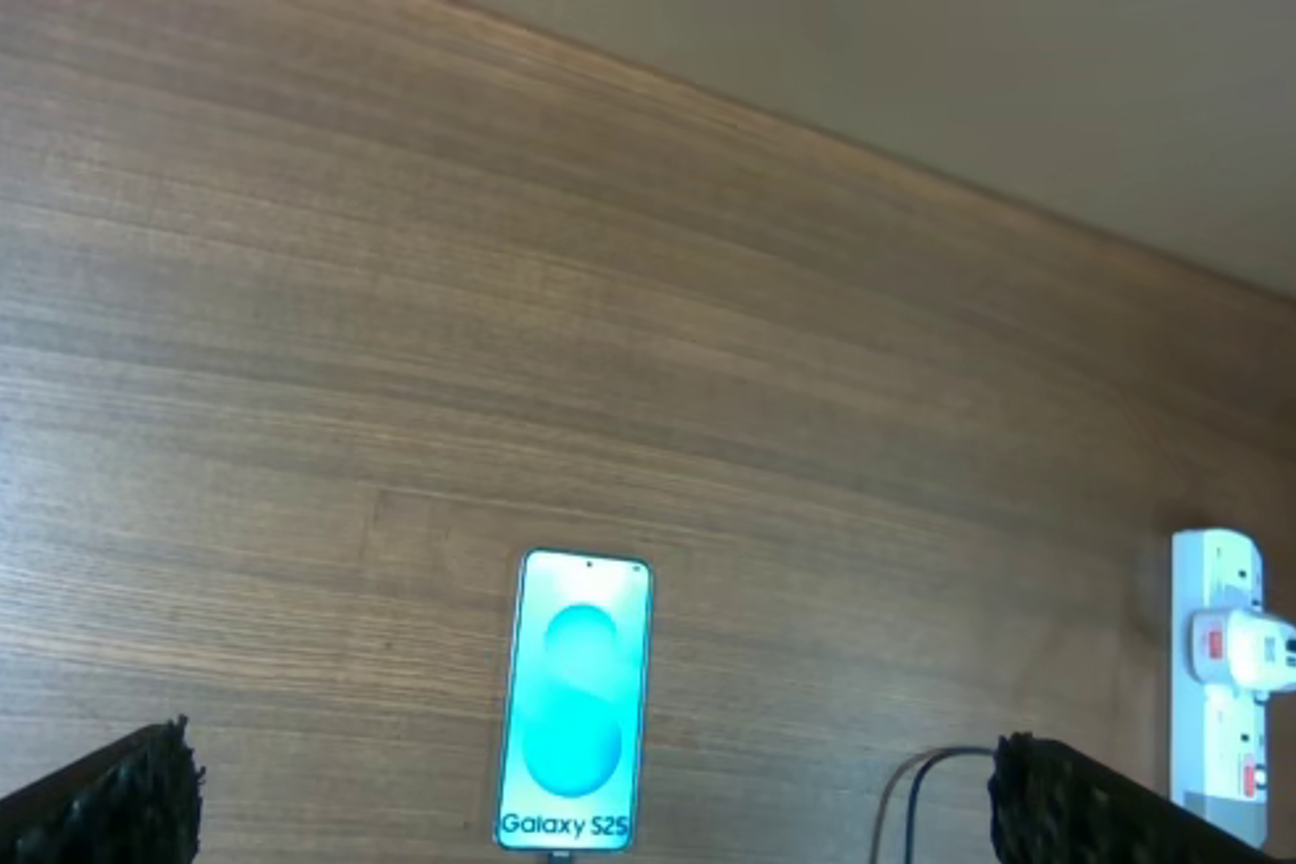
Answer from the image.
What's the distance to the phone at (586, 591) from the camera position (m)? 0.442 meters
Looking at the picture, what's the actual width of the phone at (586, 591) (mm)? 70 millimeters
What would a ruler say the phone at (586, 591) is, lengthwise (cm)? 14.5 centimeters
